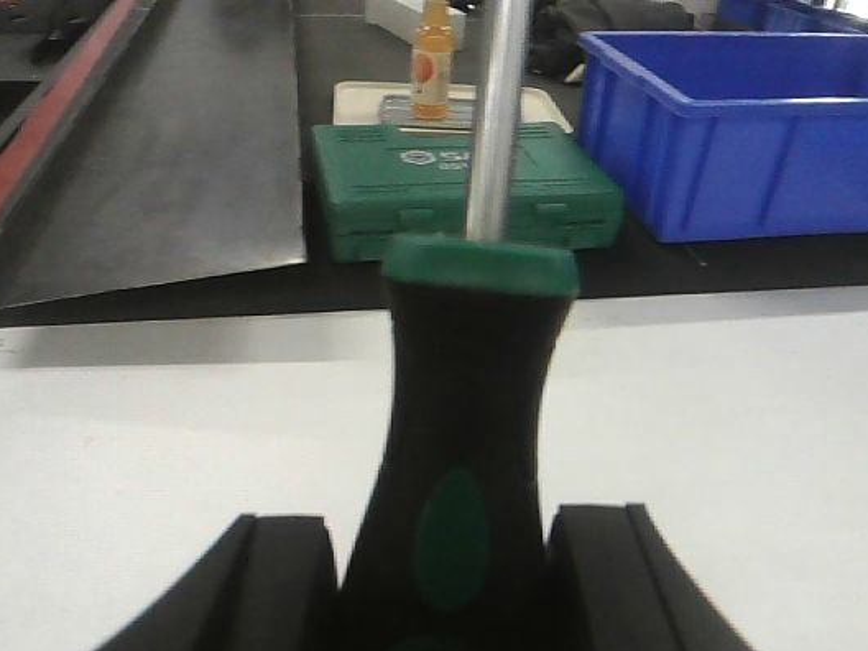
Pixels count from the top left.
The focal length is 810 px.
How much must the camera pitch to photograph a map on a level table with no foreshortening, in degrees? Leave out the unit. 59
